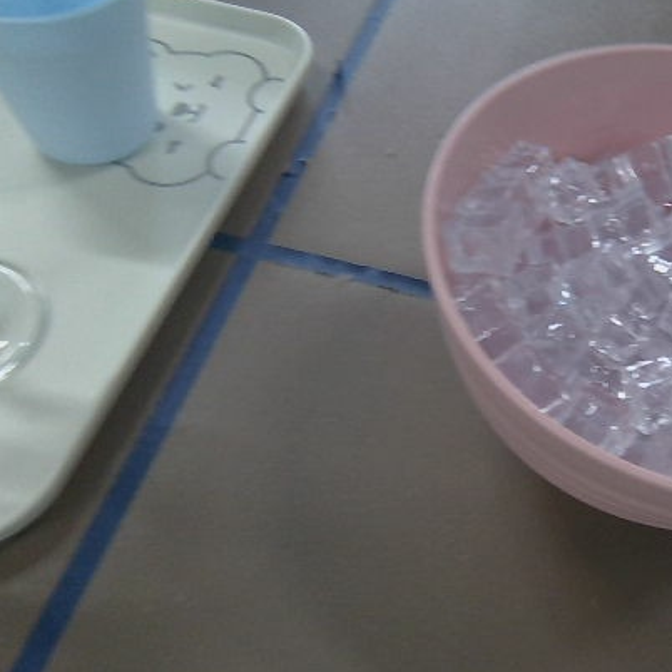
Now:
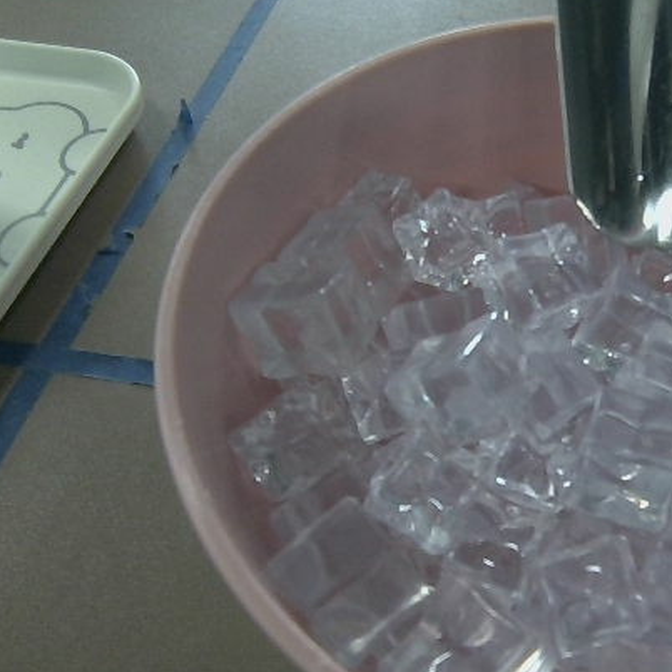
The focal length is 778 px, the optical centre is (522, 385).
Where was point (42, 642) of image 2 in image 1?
[278, 433]
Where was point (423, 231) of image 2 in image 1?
[553, 185]
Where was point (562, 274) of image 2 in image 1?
[639, 222]
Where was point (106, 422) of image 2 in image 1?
[304, 297]
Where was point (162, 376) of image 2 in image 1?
[428, 257]
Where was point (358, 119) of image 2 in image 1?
[518, 105]
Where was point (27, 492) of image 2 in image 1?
[256, 338]
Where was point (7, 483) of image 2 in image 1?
[242, 331]
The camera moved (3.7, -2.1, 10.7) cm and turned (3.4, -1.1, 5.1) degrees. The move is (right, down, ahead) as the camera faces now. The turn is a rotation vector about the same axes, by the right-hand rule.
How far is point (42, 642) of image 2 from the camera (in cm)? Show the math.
Same point in image 1: (278, 433)
Lens distortion: small
Without the rotation = (278, 433) rotated by (-3.4, 1.1, -5.1) degrees = (300, 500)
Disparity in x = 300 - 42 = 258 px
Pixels from centre = 300 - 522 = -222 px
Depth = (focal length · move right - pixels from centre · move ahead) / disparity = (778 · 3.7 - (-222) · 10.7) / 258 = (2878.6 - (-2375.4)) / 258 = 5254 / 258 = 20.4 cm
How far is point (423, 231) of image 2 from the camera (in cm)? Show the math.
Same point in image 1: (553, 185)
Lens distortion: small
Without the rotation = (553, 185) rotated by (-3.4, 1.1, -5.1) degrees = (552, 231)
Disparity in x = 552 - 423 = 129 px
Pixels from centre = 552 - 522 = 30 px
Depth = (focal length · move right - pixels from centre · move ahead) / disparity = (778 · 3.7 - 30 · 10.7) / 129 = (2878.6 - 321) / 129 = 2557.6 / 129 = 19.8 cm
